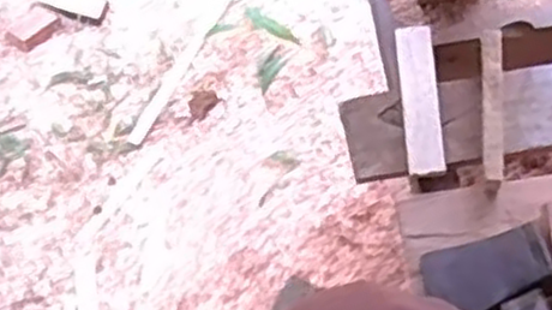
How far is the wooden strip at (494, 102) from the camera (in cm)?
76.6
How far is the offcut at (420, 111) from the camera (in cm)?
77.0
